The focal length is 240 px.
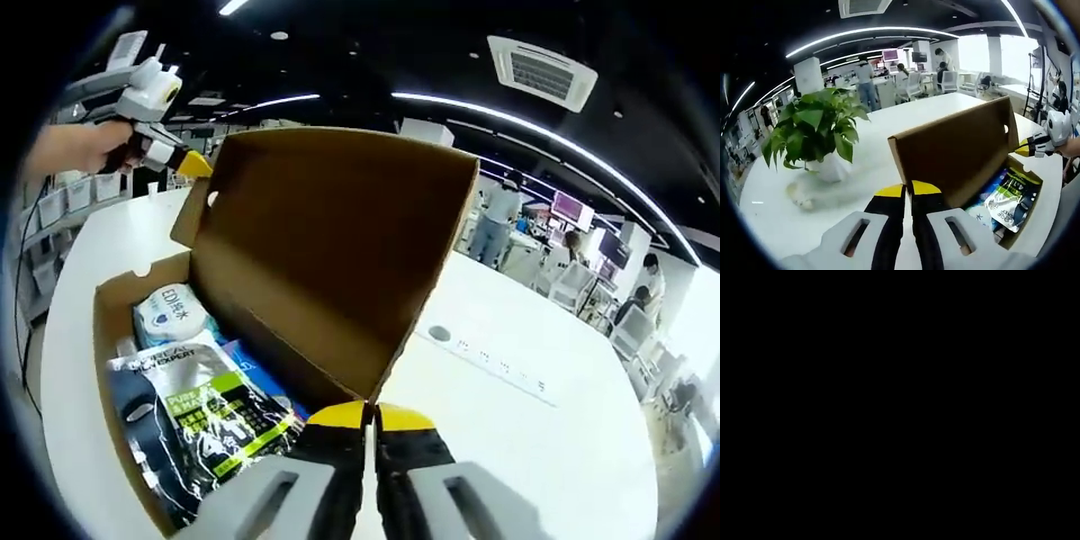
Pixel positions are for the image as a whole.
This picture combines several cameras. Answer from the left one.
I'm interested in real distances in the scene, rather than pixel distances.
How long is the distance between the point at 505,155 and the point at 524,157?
54.5cm

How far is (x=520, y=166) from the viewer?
14.890 ft

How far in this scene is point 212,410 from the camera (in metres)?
0.122

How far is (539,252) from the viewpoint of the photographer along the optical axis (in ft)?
7.812

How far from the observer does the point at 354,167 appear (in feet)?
0.503

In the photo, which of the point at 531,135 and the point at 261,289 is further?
the point at 531,135

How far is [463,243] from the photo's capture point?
3.219 m

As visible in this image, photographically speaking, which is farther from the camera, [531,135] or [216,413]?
[531,135]

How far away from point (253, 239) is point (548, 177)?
676.5 cm

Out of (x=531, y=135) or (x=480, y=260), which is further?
(x=531, y=135)

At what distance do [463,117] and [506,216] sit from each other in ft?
10.882

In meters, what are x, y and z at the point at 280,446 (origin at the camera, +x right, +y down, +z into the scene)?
(-0.057, 0.099, 0.120)

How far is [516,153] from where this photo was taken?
423.9cm

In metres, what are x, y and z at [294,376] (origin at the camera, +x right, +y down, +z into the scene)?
(-0.059, 0.067, 0.170)

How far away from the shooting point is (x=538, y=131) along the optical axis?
2.477 meters

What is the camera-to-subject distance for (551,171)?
13.262ft

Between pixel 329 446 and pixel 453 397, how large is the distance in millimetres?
244
